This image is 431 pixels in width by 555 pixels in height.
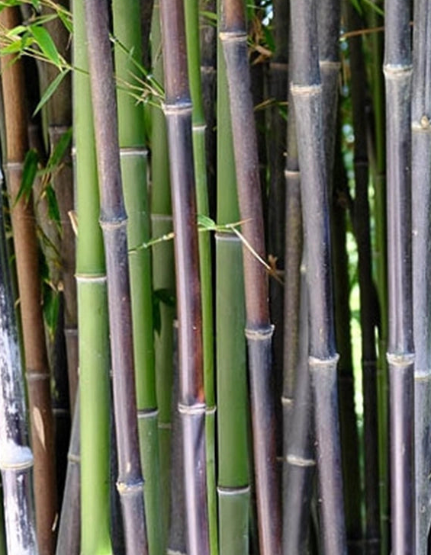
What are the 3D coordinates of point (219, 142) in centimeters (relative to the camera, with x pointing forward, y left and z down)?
(90, 0, -11)

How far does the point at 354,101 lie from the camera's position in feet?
4.32

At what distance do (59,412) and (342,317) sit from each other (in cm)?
38

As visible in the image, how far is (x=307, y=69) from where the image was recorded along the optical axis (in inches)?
32.3

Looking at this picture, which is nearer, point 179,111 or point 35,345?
point 179,111

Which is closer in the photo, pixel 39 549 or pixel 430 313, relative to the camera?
pixel 430 313

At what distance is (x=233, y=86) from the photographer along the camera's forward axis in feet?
2.73

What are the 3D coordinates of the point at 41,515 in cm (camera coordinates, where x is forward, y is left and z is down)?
(111, 17, 24)

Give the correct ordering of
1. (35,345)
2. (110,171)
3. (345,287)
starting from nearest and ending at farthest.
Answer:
1. (110,171)
2. (35,345)
3. (345,287)

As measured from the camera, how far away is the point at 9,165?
3.41 feet

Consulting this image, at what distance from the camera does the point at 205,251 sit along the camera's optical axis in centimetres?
94

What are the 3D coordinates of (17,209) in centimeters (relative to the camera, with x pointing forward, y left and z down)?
(104, 18, -6)

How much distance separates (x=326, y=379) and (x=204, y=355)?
0.10 m

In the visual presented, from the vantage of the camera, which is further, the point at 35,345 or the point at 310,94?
the point at 35,345

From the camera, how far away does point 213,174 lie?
3.49ft

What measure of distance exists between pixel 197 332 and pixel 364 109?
1.89ft

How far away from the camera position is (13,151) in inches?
40.7

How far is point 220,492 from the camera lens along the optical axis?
0.97m

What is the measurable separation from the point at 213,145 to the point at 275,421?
28 centimetres

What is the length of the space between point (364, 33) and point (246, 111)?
498mm

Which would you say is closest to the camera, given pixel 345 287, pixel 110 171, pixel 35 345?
pixel 110 171

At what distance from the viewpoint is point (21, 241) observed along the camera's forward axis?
1.04 m

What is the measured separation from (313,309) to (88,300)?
0.18 m
